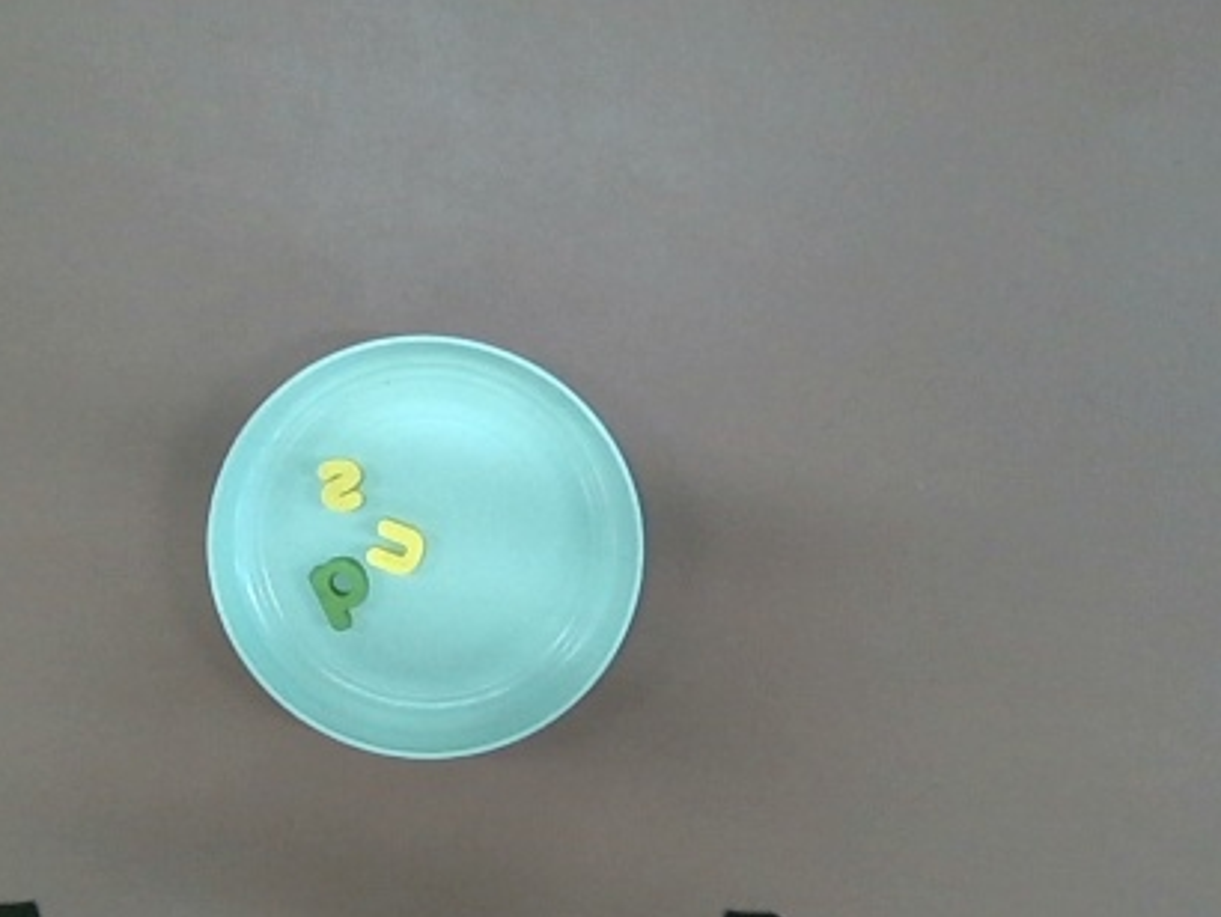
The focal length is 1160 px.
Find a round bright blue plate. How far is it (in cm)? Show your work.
Location: (457, 653)
Opposite edges: (209, 547), (641, 547)
Size in the image = 641 - 209 = 432 px
Physical size ~ 19.7 cm
Distance from the camera = focal length * physical size / size in the image = 1160 * 19.7 / 432 = 52.9 cm
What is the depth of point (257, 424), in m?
0.51
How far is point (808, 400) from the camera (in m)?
0.53
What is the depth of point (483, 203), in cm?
51.2
